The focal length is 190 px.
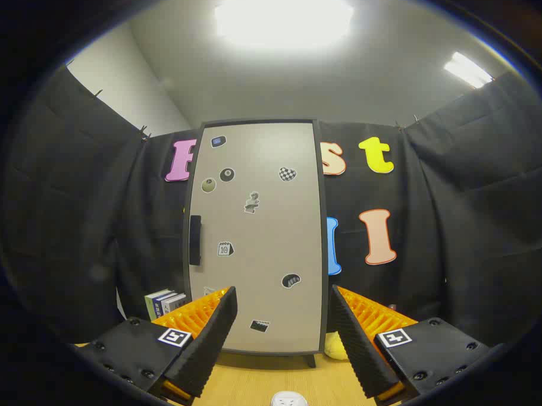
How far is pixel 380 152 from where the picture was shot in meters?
0.869

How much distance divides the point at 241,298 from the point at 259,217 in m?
0.248

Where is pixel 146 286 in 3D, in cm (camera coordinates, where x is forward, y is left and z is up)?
(79.6, 68.7, -49.5)

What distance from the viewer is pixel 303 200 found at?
498 millimetres

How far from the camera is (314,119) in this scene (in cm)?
56.0

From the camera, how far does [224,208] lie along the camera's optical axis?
1.674 feet

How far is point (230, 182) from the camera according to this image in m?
0.528

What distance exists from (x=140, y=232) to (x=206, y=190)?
69.3 cm

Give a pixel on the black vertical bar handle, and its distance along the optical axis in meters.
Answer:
[194,239], 0.481 meters

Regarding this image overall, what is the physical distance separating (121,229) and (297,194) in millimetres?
1052

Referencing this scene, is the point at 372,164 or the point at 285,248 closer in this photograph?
the point at 285,248

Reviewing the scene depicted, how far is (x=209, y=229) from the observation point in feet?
1.632

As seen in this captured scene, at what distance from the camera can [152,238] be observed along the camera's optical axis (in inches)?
35.24

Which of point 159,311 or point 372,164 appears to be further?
point 372,164

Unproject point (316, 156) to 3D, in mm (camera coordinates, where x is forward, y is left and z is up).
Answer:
(526, -125, 153)

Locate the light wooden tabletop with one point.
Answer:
[254,386]

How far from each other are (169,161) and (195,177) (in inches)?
26.35

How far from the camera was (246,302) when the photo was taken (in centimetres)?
44.3

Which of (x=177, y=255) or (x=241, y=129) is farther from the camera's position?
(x=177, y=255)
